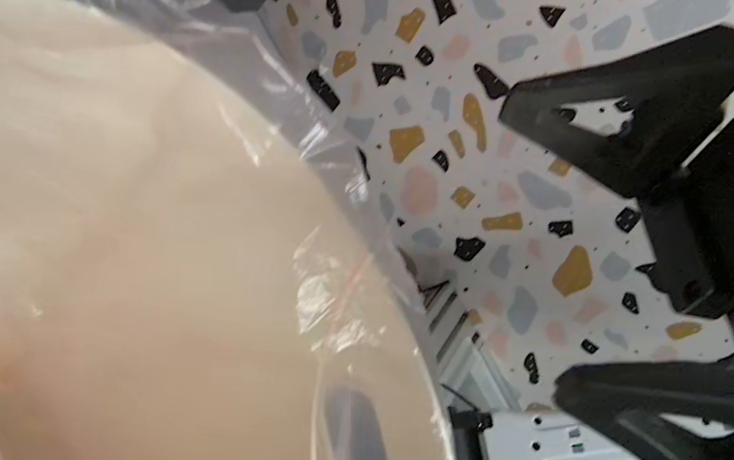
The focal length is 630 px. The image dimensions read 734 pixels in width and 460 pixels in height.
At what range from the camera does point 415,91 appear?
76.3cm

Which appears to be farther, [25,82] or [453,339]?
[453,339]

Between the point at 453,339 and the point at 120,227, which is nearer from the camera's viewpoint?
the point at 120,227

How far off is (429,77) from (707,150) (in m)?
0.534

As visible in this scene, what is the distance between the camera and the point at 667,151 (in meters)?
0.231

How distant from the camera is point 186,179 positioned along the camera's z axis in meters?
0.211

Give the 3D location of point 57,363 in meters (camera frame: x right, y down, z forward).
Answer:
(-0.143, 0.057, 0.282)

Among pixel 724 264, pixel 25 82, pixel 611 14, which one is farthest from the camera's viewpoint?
pixel 611 14

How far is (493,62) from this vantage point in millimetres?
708

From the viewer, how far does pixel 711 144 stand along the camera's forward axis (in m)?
0.234

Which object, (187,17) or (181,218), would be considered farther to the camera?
(181,218)

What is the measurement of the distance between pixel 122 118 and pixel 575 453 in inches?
16.47

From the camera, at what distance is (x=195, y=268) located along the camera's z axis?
0.236 metres

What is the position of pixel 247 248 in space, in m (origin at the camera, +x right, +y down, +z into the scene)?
(-0.043, 0.006, 0.224)

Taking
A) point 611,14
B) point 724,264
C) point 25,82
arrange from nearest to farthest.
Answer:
point 25,82 → point 724,264 → point 611,14

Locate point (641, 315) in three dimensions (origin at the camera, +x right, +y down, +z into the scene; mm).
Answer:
(301, 89, 732)

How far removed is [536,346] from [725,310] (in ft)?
1.963

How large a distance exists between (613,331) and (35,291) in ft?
2.142

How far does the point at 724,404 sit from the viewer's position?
0.156 metres

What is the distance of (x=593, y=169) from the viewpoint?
234 millimetres

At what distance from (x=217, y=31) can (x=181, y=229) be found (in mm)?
79

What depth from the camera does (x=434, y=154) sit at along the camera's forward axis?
780mm

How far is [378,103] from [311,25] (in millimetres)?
127
